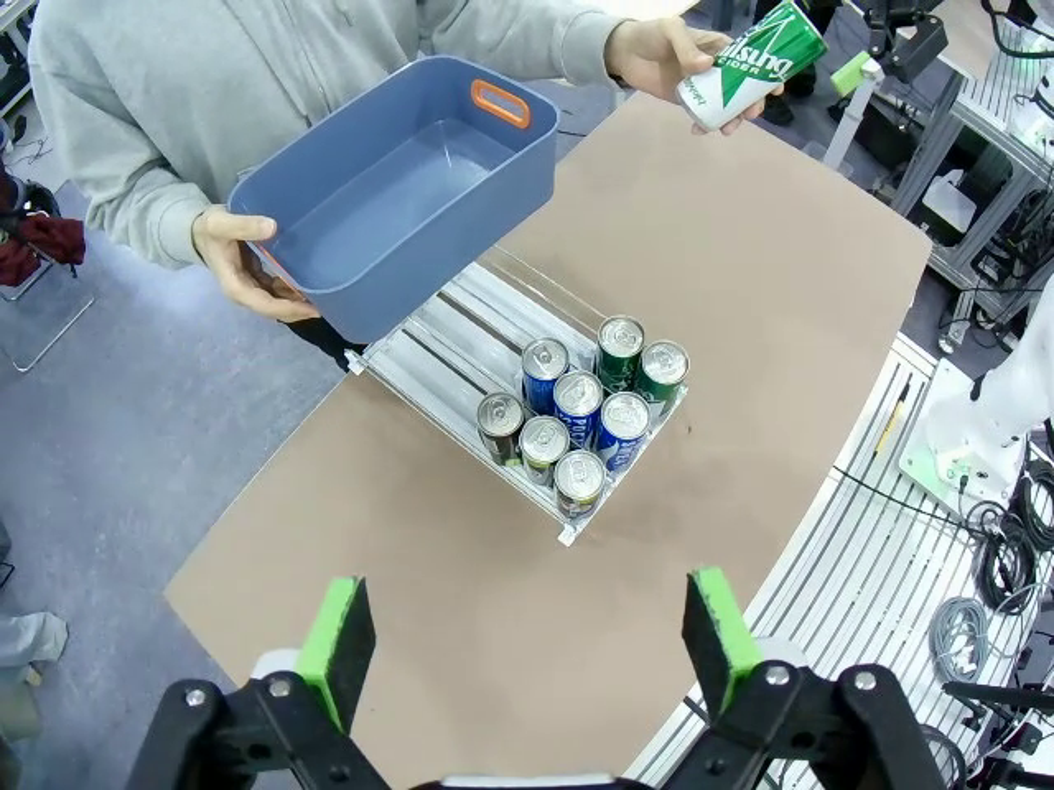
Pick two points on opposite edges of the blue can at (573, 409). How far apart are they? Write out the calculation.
Physical span ≈ 4.5 cm
Edges: (555, 409), (600, 409)
Apparent span = 600 − 555 = 45 px
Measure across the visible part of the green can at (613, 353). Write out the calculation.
Physical span ≈ 4.4 cm
Edges: (599, 352), (640, 355)
Apparent span = √((640 − 599)² + (355 − 352)²) = 41 px
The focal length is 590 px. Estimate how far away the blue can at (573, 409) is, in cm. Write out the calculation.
Depth = focal length × physical span ÷ apparent span = 590 × 4.5 ÷ 45 = 59.0 cm
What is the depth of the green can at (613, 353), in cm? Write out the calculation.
Depth = focal length × physical span ÷ apparent span = 590 × 4.4 ÷ 41 = 63.3 cm
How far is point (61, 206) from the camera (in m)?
2.148
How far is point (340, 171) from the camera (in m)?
0.560
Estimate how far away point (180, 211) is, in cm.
49.3
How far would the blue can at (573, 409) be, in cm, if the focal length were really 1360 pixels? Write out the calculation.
Depth = focal length × physical span ÷ apparent span = 1360 × 4.5 ÷ 45 = 136.0 cm
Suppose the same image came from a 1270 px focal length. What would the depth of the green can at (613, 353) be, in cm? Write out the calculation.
Depth = focal length × physical span ÷ apparent span = 1270 × 4.4 ÷ 41 = 136.3 cm
